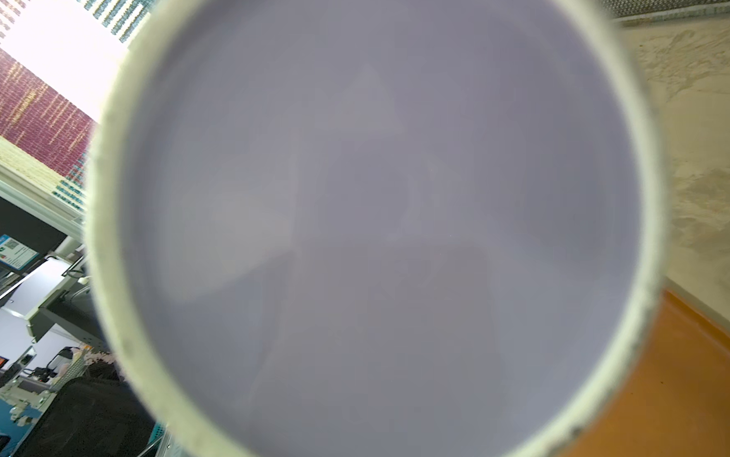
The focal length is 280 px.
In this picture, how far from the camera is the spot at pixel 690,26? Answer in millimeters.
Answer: Roughly 399 mm.
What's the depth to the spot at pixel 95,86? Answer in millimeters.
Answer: Roughly 491 mm.
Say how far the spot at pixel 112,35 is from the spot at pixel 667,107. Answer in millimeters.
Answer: Roughly 831 mm.
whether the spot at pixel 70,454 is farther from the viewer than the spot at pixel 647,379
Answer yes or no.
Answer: Yes.
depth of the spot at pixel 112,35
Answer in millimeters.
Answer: Roughly 467 mm.
